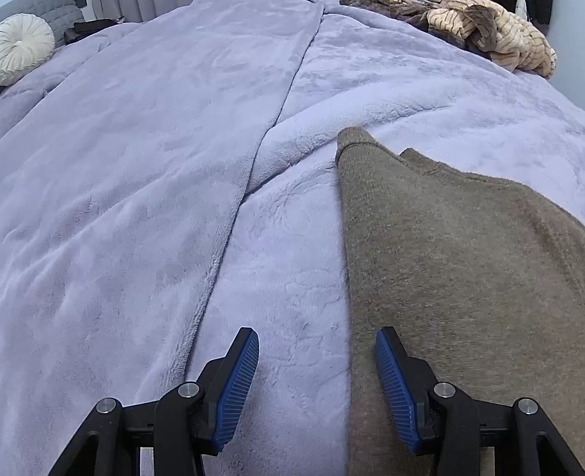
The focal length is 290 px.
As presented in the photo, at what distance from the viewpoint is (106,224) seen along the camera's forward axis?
0.19 metres

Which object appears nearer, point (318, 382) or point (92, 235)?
point (318, 382)

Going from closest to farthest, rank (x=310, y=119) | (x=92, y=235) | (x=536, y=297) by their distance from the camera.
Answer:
1. (x=536, y=297)
2. (x=92, y=235)
3. (x=310, y=119)

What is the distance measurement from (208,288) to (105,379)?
3.43 inches

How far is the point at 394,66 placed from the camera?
35.6 cm

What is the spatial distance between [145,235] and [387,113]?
0.26 metres

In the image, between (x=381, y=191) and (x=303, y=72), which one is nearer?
(x=381, y=191)

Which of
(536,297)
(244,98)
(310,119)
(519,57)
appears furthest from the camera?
(519,57)

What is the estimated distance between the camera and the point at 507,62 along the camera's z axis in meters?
0.45

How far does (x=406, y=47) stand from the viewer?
0.43 metres

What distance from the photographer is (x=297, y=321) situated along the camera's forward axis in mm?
157

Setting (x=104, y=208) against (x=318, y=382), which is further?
(x=104, y=208)

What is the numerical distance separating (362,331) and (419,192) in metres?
0.09

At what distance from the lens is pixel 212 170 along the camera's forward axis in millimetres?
218

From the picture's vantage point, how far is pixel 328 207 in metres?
0.21

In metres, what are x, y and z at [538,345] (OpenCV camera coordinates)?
(0.117, 0.049, 0.095)

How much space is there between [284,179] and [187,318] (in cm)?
13.0

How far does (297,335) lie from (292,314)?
13 millimetres

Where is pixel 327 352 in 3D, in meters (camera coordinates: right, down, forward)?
(0.018, 0.061, 0.146)

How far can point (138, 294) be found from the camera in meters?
0.16

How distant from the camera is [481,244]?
0.13 metres

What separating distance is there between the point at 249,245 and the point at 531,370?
0.594ft

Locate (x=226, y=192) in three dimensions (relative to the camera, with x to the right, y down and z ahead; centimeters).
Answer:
(-4.9, -3.4, 21.0)
